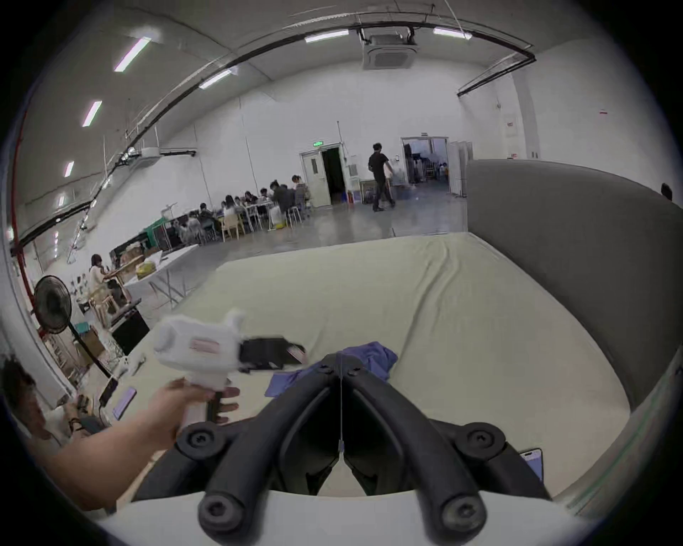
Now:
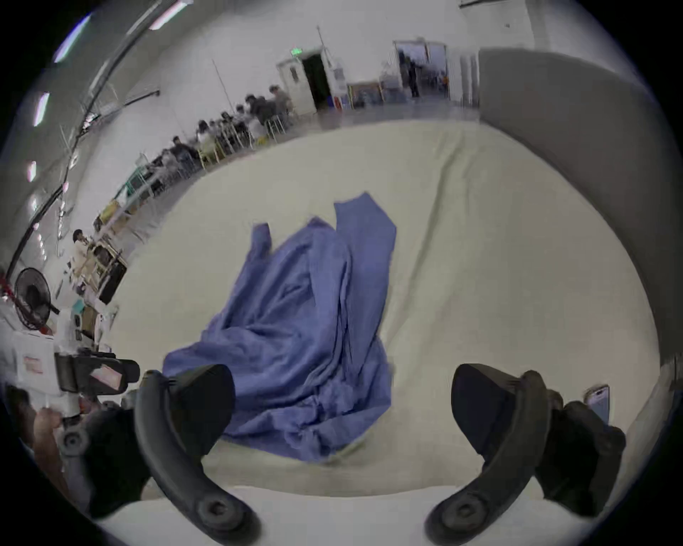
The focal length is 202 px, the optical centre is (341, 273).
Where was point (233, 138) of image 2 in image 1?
[254, 218]
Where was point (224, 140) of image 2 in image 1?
[245, 218]
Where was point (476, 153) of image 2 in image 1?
[454, 275]
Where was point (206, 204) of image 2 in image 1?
[236, 298]
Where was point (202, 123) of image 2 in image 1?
[228, 198]
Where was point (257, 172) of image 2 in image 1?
[281, 280]
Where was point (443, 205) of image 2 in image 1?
[414, 333]
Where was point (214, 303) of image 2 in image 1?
[251, 386]
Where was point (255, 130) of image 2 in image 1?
[275, 216]
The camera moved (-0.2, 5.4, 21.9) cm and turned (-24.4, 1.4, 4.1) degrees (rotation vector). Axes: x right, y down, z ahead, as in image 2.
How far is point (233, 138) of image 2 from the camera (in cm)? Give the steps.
Match in image 1: (254, 218)
Lens distortion: too large to triangulate
Depth by eye ≈ 419.9 cm
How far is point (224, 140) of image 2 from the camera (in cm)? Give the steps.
Match in image 1: (245, 218)
Lens distortion: too large to triangulate
Depth by eye ≈ 412.0 cm
